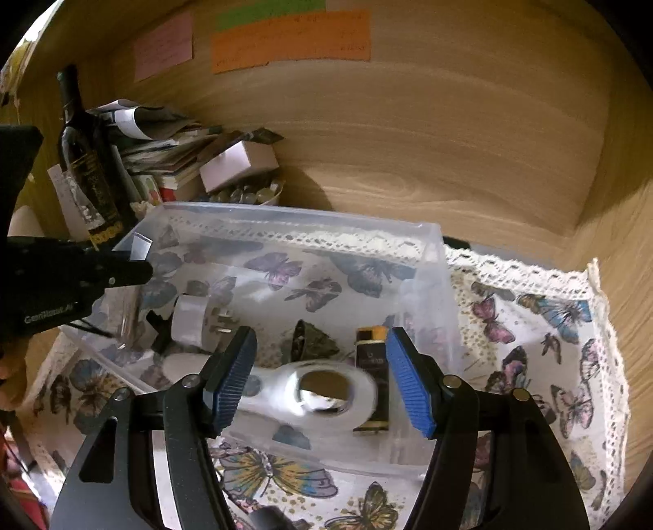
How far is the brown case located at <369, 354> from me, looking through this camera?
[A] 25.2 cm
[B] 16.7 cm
B
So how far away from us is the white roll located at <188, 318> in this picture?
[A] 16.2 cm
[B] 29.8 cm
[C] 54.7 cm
A
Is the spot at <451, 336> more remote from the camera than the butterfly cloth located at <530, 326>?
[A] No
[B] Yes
A
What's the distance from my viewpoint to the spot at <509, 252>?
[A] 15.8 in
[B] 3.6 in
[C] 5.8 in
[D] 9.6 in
D
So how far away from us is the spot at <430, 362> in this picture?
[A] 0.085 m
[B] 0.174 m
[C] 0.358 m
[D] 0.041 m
A
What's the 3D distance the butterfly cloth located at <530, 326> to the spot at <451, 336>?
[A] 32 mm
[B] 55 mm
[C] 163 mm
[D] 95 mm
C
